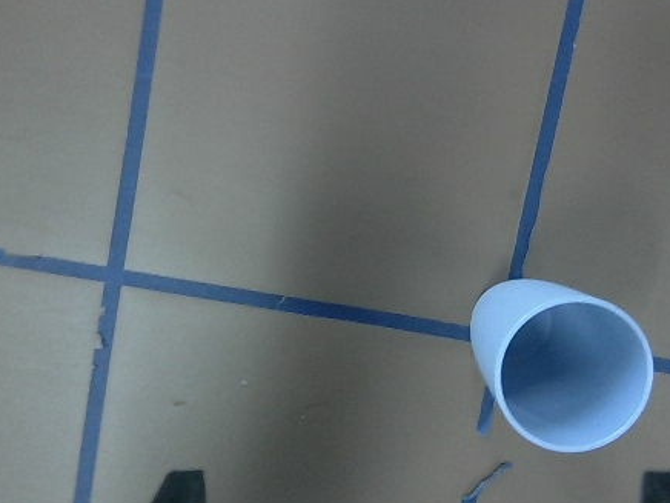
Taking depth into account, the spot at (129, 89) and the spot at (258, 437) are 8.8in apart.
Looking through the camera, the spot at (517, 28) is about 16.4in away.
From where the picture was taken, the spot at (504, 214) is about 17.1in away.
The spot at (258, 437) lies at roughly 17.7in from the camera.
The camera is separated from the spot at (129, 89) by 16.3in.
The scene depth at the spot at (231, 274) is 17.1in.
